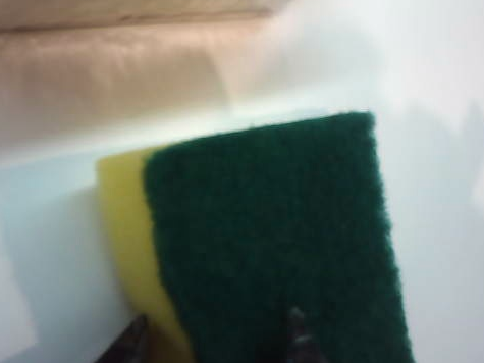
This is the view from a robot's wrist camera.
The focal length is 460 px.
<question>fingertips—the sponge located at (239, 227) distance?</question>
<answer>around 0.022 metres</answer>
